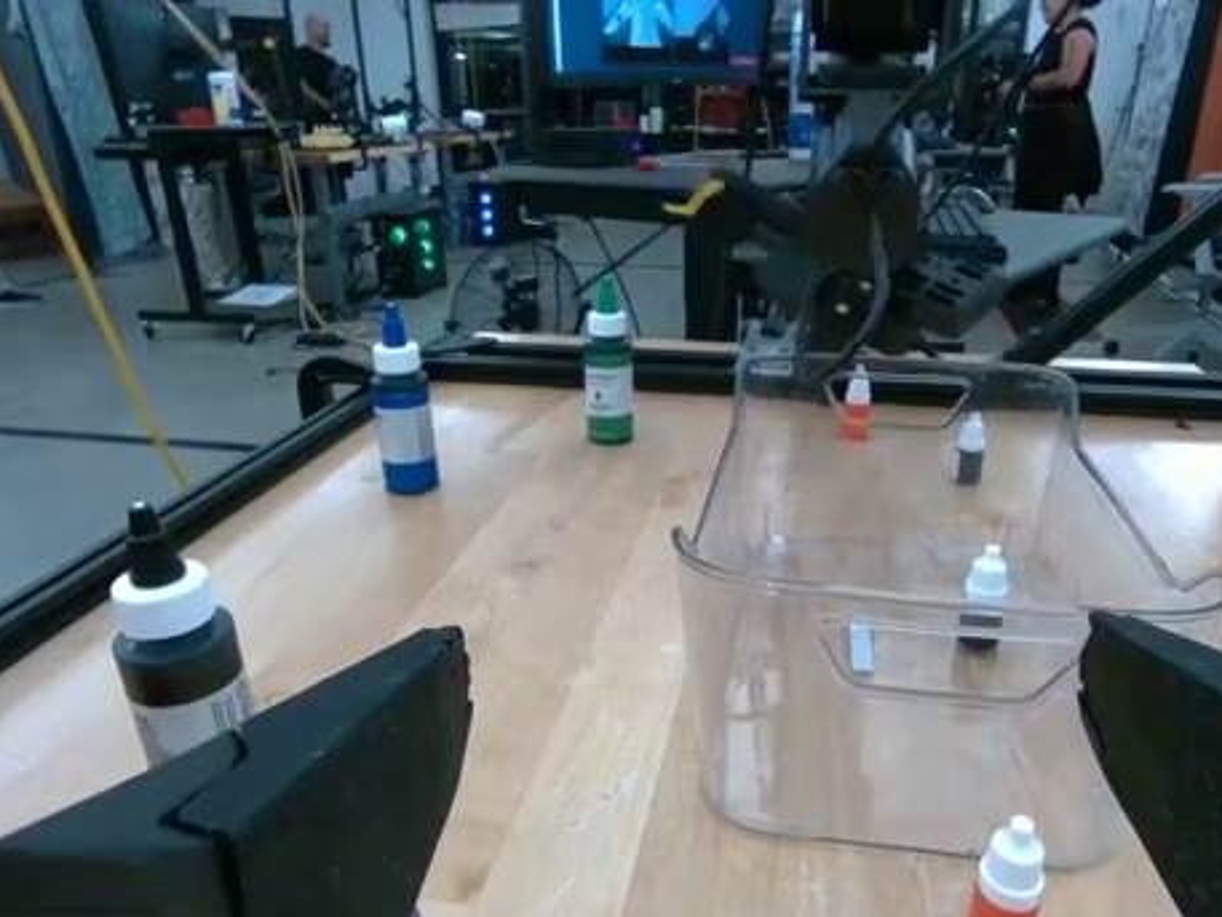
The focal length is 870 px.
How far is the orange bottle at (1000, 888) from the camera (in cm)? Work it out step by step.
Physical size: about 1.7 cm
Opposite edges: (976, 884), (1041, 896)
Size in pixels = sqrt((1041 - 976)^2 + (896 - 884)^2) = 66 px
Depth = focal length * physical size / size in pixels = 870 * 1.7 / 66 = 22.4 cm
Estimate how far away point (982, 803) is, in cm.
28.6
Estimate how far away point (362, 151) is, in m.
3.60
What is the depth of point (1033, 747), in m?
0.27
